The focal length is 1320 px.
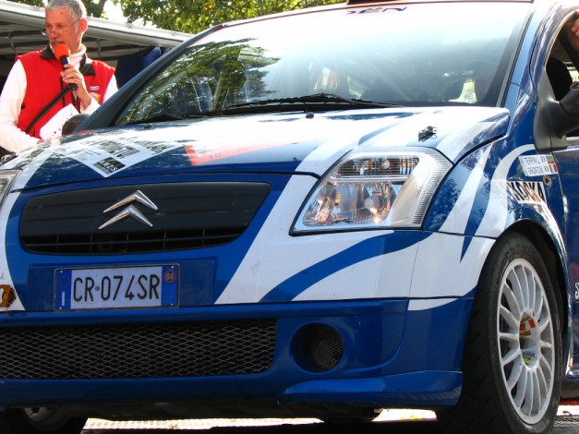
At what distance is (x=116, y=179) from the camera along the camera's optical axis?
154 inches

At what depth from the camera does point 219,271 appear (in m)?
3.61

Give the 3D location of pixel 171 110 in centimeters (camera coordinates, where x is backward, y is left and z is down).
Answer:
(-490, 44, -40)

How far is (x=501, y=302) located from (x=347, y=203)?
609 millimetres

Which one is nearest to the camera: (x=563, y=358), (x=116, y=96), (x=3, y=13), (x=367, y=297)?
(x=367, y=297)

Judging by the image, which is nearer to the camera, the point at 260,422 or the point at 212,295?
the point at 212,295

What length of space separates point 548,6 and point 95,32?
7.30 metres

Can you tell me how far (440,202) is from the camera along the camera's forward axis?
3.67 metres

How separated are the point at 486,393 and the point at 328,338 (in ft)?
1.71

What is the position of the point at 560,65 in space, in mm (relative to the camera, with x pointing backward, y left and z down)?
(-5150, -1067, -599)

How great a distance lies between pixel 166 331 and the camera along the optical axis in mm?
3682

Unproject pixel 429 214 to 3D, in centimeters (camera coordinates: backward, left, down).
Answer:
(-363, -39, -1)

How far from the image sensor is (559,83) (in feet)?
16.9

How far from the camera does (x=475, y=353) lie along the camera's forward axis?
3.75 metres

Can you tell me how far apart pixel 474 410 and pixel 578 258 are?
35.6 inches

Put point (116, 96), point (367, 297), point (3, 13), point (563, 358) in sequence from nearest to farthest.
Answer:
point (367, 297)
point (563, 358)
point (116, 96)
point (3, 13)

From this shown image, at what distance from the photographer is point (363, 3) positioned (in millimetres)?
5615

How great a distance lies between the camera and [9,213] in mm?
4067

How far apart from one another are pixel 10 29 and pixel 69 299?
8492mm

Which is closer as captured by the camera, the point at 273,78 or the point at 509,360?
the point at 509,360

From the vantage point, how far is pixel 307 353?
3.62 metres

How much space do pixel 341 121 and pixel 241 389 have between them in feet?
3.11
